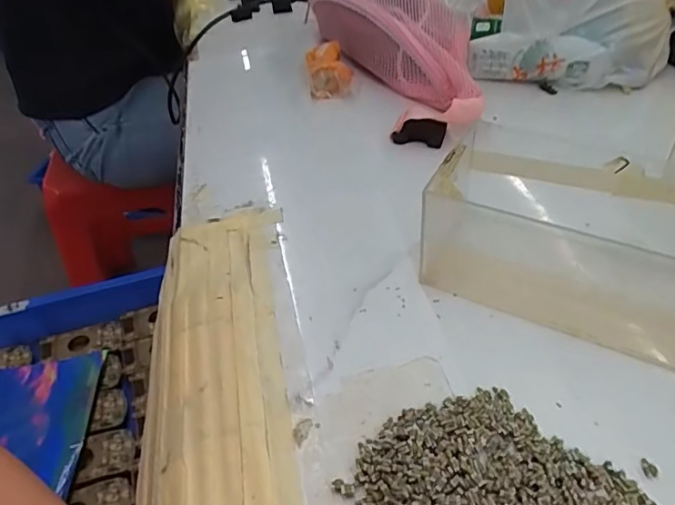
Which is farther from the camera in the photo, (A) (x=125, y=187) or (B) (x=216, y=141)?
(A) (x=125, y=187)

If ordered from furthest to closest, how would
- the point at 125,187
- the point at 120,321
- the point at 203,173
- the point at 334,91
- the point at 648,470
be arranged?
the point at 125,187
the point at 120,321
the point at 334,91
the point at 203,173
the point at 648,470

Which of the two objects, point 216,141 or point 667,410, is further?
point 216,141

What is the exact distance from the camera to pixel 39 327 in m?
0.66

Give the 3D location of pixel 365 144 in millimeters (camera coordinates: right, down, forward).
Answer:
(25, -96, 467)

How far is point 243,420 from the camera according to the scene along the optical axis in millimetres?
261

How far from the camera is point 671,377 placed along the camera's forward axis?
27.7cm

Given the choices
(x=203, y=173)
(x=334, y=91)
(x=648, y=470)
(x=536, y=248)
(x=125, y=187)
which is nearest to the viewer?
(x=648, y=470)

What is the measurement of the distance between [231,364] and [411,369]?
9.8cm

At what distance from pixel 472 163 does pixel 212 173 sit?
241 millimetres

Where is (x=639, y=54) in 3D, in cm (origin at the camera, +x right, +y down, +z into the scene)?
(28.5, -18.8, 49.7)

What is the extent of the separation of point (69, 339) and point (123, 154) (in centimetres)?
31.7

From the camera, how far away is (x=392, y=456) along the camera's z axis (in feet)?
0.80

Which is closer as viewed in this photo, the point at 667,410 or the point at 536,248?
the point at 667,410

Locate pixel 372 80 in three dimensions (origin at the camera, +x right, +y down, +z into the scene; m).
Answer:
(0.036, -0.179, 0.546)

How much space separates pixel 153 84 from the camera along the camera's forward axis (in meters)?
0.83

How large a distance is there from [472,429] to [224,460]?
0.12m

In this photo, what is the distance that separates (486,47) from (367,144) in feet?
0.54

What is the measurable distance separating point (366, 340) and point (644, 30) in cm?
42.6

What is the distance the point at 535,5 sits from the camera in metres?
0.48

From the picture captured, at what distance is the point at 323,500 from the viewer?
23.8 centimetres

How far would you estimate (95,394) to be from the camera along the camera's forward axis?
599 mm

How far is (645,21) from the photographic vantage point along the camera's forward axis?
502mm
